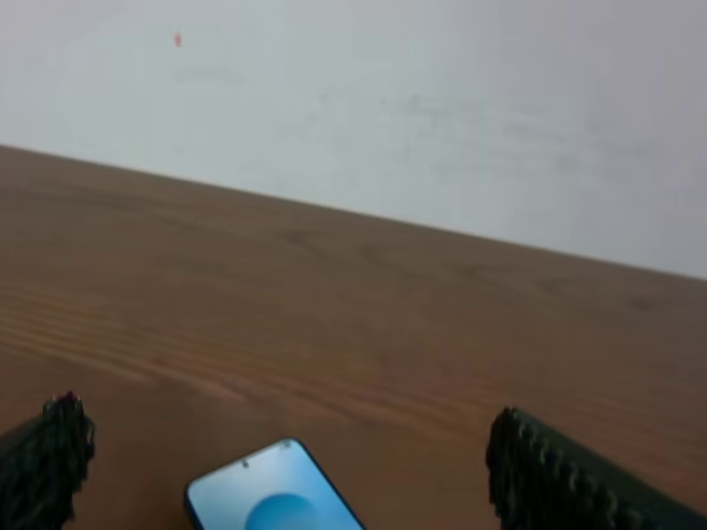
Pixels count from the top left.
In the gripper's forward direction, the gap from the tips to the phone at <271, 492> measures 11 centimeters.
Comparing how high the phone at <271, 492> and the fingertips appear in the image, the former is lower.
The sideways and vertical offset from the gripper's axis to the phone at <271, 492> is 1 centimeter to the left and 15 centimeters down.
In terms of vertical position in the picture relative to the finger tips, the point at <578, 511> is further down.
